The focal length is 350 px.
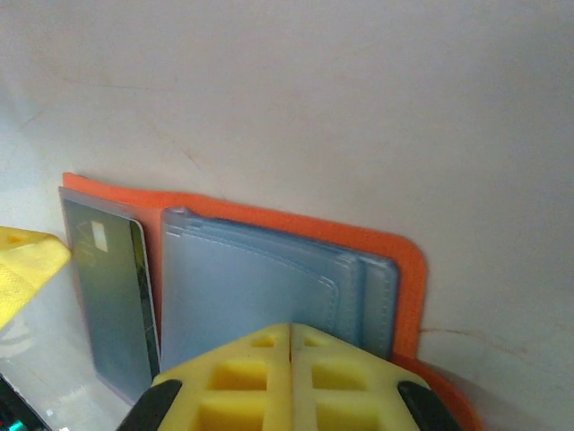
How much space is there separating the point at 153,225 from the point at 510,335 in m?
0.109

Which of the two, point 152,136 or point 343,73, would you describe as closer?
point 343,73

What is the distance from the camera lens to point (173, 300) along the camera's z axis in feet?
0.405

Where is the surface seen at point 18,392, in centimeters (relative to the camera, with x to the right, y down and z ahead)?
(-24.6, 16.3, 32.2)

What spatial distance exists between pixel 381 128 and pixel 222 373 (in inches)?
2.36

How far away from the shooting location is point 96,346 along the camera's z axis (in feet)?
0.573

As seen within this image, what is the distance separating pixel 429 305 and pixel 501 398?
0.024 m

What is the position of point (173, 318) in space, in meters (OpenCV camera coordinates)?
(-0.040, 0.037, 0.126)

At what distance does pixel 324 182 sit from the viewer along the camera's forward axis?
84 millimetres

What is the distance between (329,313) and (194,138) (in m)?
0.063

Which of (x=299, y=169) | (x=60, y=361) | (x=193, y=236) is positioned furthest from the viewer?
(x=60, y=361)

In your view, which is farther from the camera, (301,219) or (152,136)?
(152,136)

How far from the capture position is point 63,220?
0.555 feet

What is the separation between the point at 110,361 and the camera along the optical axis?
0.170m

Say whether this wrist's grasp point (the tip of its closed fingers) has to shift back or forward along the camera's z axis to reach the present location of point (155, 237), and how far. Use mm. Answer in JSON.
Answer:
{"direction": "forward", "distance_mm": 32}

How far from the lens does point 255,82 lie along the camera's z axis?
0.087 meters

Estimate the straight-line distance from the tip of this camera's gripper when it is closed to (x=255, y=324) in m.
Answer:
0.014

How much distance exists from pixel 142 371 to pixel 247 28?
0.470 feet

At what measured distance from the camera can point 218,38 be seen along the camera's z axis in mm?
90

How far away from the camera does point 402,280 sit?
0.259 ft

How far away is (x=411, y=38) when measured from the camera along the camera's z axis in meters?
0.065

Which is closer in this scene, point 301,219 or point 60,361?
point 301,219

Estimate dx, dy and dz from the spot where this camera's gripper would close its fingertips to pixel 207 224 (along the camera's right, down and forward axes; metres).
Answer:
(-0.025, -0.031, 0.011)

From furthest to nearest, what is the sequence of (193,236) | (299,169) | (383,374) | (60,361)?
(60,361) → (193,236) → (299,169) → (383,374)

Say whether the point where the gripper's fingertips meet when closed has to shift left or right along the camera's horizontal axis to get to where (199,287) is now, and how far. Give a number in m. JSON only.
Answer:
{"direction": "left", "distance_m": 0.029}

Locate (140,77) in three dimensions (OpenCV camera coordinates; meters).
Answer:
(-0.046, -0.043, 0.110)
